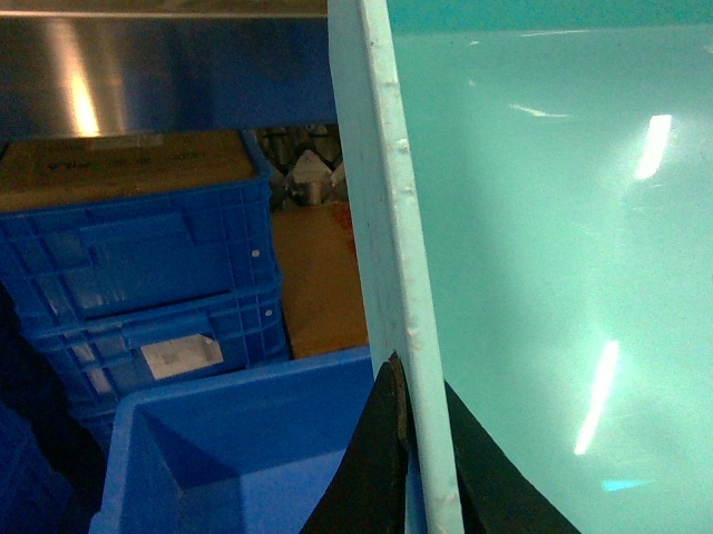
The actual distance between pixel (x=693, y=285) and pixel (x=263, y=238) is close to 49.0 centimeters.
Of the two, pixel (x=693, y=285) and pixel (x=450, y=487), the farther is pixel (x=693, y=285).
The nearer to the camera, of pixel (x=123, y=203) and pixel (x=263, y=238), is pixel (x=123, y=203).
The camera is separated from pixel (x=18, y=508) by 58.4 centimeters.
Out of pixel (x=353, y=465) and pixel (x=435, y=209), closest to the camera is pixel (x=353, y=465).
